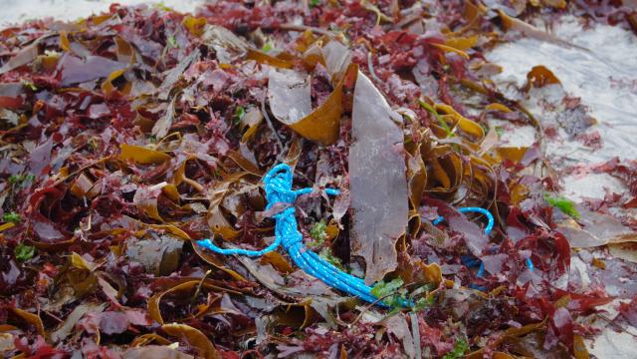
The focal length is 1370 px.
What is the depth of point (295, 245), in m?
1.538
